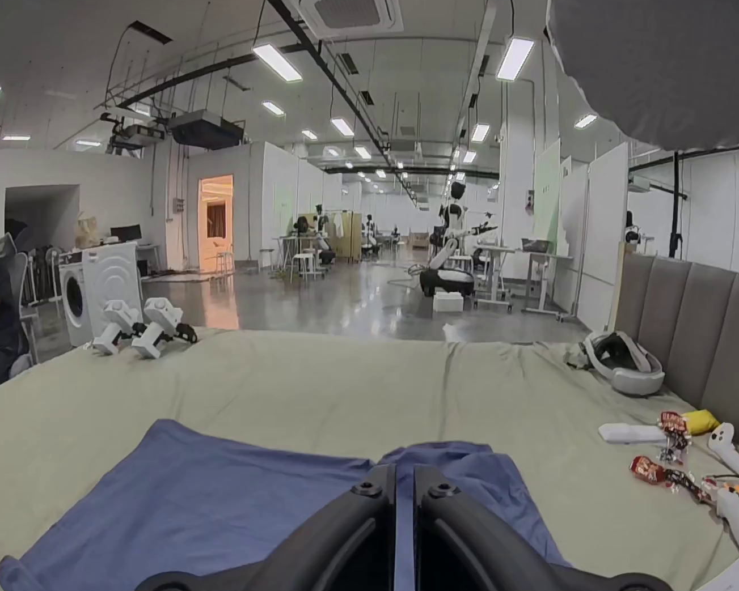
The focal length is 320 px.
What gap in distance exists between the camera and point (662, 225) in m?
5.675

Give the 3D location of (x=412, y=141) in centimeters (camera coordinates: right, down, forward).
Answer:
(95.2, -372.6, 724.8)

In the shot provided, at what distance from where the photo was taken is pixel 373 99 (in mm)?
6910

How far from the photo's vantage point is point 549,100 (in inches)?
194.03

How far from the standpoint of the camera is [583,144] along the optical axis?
17.483ft

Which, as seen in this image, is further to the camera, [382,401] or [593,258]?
[593,258]

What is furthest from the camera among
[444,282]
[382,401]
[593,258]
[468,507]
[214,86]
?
[214,86]

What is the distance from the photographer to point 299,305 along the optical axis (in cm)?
403.7

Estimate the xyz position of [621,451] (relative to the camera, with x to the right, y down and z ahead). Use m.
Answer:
(0.443, 0.265, 0.404)

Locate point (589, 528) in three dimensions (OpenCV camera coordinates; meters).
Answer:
(0.278, 0.293, 0.270)

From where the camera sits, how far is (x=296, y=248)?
6663mm

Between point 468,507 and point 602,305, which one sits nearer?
point 468,507

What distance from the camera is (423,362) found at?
0.848m

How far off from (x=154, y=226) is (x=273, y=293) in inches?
169.18

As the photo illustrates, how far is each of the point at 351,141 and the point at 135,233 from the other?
17.750ft

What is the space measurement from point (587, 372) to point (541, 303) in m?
3.149

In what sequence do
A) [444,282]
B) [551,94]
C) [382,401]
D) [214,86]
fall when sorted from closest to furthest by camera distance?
[382,401] < [444,282] < [551,94] < [214,86]

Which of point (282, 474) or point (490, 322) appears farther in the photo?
point (490, 322)

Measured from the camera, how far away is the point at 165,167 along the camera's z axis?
20.776 ft

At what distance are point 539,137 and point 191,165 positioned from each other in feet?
25.222

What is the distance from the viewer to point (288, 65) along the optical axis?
13.364 feet

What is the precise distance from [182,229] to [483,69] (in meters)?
7.509

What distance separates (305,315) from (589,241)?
10.389 ft
